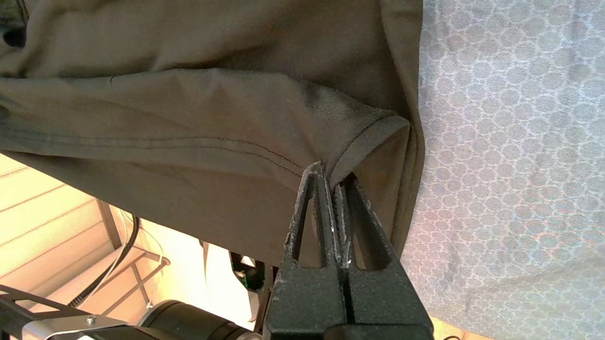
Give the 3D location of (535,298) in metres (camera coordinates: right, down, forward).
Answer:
(0.117, 0.064, 0.151)

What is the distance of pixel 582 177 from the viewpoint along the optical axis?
0.122 m

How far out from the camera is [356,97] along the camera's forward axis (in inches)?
5.72

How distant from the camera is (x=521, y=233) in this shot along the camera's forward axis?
0.140 m

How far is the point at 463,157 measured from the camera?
13.9 cm

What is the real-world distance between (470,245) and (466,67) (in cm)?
8.8

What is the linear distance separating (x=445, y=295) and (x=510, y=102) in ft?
0.372

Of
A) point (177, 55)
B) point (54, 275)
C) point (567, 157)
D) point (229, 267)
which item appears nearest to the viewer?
point (567, 157)

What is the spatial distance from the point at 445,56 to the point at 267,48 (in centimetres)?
8.5

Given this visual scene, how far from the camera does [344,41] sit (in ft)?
0.454

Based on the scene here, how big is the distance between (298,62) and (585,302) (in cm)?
17.9

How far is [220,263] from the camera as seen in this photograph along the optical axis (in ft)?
2.841

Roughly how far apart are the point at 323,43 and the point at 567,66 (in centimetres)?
9.7

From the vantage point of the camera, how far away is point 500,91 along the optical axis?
0.123 m

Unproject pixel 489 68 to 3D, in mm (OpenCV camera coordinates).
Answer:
(76, -41, 122)

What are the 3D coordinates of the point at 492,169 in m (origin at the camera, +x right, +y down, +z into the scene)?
(0.085, 0.000, 0.136)

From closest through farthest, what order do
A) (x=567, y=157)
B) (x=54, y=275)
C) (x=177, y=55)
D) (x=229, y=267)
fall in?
(x=567, y=157)
(x=177, y=55)
(x=229, y=267)
(x=54, y=275)

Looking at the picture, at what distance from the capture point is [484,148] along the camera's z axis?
13.4 cm

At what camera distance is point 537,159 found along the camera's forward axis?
12.6 centimetres

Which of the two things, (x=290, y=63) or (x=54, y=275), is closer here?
(x=290, y=63)

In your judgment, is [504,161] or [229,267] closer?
[504,161]

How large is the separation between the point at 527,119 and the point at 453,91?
0.101ft

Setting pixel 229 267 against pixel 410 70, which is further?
pixel 229 267
